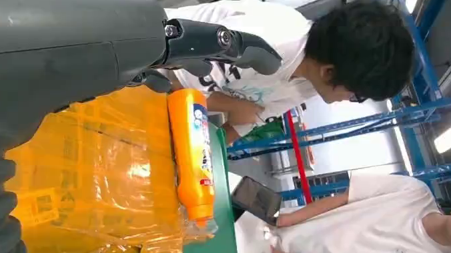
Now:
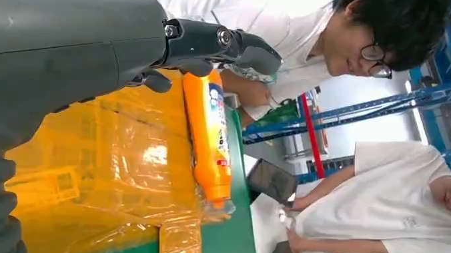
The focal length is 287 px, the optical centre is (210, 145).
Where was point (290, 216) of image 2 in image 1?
[275, 234]
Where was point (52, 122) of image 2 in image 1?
[33, 144]
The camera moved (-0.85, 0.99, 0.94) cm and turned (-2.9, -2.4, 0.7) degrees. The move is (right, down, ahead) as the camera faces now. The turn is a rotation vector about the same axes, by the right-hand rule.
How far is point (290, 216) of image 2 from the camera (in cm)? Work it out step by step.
Match in image 1: (275, 234)
Lens distortion: small
Corrected for the turn = (275, 234) rotated by (2.9, 2.4, -0.7) degrees = (288, 218)
Shift in x = 288 - 290 = -2 px, too small to triangulate
Estimated depth ~ 120.7 cm
